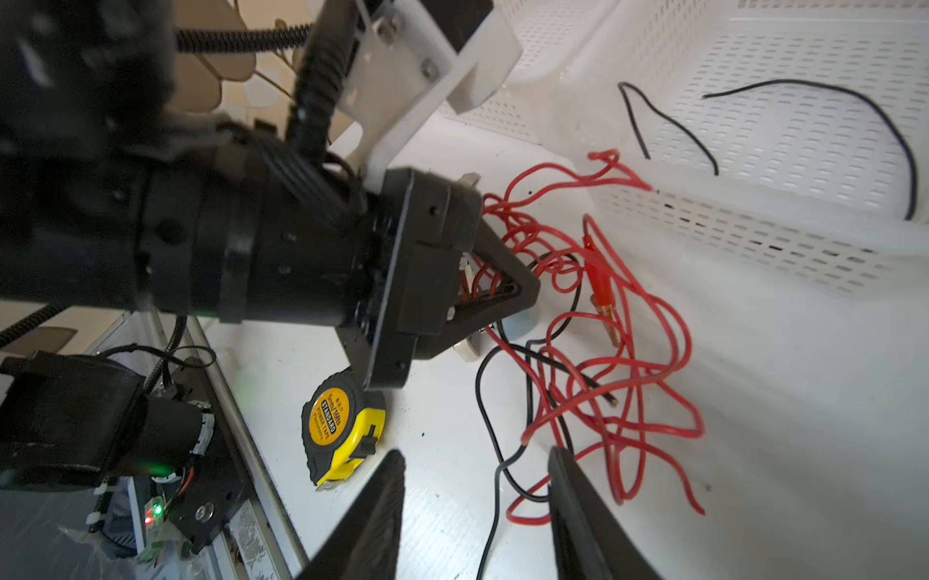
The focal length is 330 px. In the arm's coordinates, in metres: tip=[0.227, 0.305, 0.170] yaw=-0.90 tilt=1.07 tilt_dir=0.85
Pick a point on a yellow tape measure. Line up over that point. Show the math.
Yellow tape measure: pixel (343, 413)
Where the gripper would land: (545, 489)
Gap right in the image ≈ -0.149 m
Gap up in the image ≈ 0.050 m
Image right, in the arm's axes = (cos(yaw), sin(yaw)) = (cos(-0.90), sin(-0.90)) = (0.622, -0.783)
Image up, in the arm's axes = (-sin(yaw), cos(yaw)) = (0.783, 0.622)
Move = gap right × image right + gap up × image up = -0.149 × (0.622, -0.783) + 0.050 × (0.783, 0.622) = (-0.054, 0.148) m
Target = tip + move = (0.227, 0.305) + (-0.054, 0.148) = (0.173, 0.453) m
Length of the move = √((-0.054)² + 0.148²) = 0.158 m
Already lined up (within 0.02 m)? 0.158 ≥ 0.02, so no
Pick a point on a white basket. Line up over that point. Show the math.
White basket: pixel (798, 224)
Where the gripper would land: (545, 489)
Gap right in the image ≈ 0.142 m
Gap up in the image ≈ 0.093 m
Image right, in the arm's axes = (cos(yaw), sin(yaw)) = (cos(-0.90), sin(-0.90)) = (0.622, -0.783)
Image up, in the arm's axes = (-sin(yaw), cos(yaw)) = (0.783, 0.622)
Move = gap right × image right + gap up × image up = 0.142 × (0.622, -0.783) + 0.093 × (0.783, 0.622) = (0.161, -0.053) m
Target = tip + move = (0.227, 0.305) + (0.161, -0.053) = (0.388, 0.252) m
Length of the move = √(0.161² + (-0.053)²) = 0.169 m
Already lined up (within 0.02 m)? 0.169 ≥ 0.02, so no
